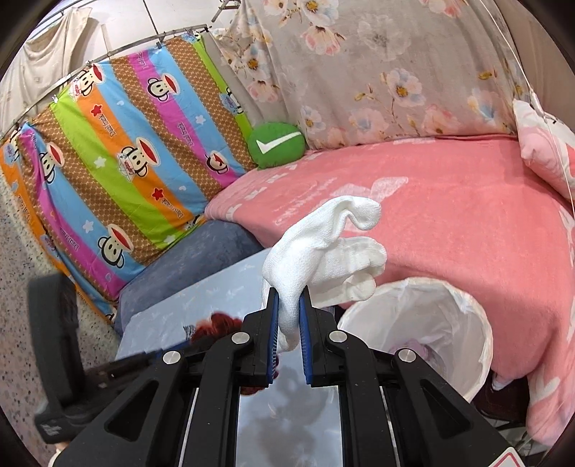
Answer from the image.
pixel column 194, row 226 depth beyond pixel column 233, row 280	606 mm
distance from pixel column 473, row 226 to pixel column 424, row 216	117 mm
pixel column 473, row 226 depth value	320 mm
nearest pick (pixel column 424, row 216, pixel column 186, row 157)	Pixel column 424, row 216
